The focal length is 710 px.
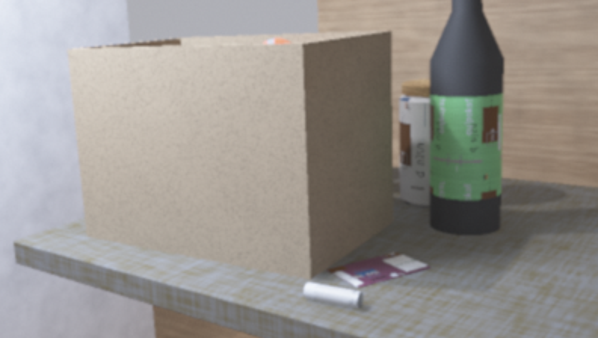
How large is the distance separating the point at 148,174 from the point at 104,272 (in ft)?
0.369

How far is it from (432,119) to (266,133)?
215 millimetres

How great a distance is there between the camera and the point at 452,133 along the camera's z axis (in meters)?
0.763

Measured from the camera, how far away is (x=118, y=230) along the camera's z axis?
78.5 centimetres

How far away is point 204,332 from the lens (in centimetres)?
206.5

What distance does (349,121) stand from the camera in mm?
714

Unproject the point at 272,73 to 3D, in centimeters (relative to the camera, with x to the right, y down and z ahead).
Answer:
(-2.4, -8.7, 64.1)

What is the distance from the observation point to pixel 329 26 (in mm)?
1321

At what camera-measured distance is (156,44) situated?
88.3 cm

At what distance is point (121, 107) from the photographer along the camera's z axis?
743 mm

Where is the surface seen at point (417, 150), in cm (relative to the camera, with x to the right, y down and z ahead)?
(14.2, -2.3, 87.1)

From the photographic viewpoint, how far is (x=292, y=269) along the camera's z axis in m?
0.676

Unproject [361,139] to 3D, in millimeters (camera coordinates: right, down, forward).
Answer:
(64, -31, 743)

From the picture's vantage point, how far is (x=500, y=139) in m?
0.775
